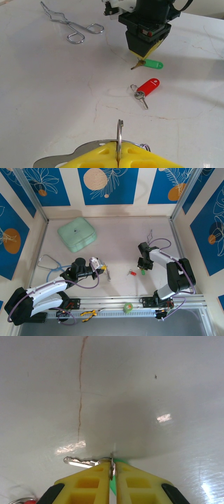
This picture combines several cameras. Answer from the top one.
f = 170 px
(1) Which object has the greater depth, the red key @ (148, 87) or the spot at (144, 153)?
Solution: the red key @ (148, 87)
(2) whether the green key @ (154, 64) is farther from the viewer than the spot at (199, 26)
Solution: no
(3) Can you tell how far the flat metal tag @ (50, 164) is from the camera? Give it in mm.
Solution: approx. 218 millimeters
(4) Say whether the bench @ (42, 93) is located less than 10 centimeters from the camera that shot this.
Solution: no
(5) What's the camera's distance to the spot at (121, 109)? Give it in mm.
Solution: approx. 286 millimeters
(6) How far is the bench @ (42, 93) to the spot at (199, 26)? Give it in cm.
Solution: approx. 44.8 centimeters
